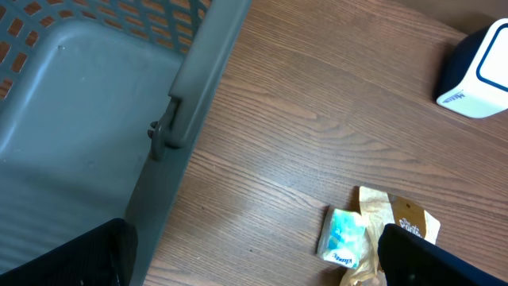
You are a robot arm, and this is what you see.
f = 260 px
- approach-axis distance from fingertips to the green packet @ <341, 241> (centimeters): 18.5
- the grey basket @ <99, 55> fingertip range (centimeters): 40.0
- TCP correction for the green packet @ <341, 241> (centimeters; positive means right and down): (11.8, 20.0)
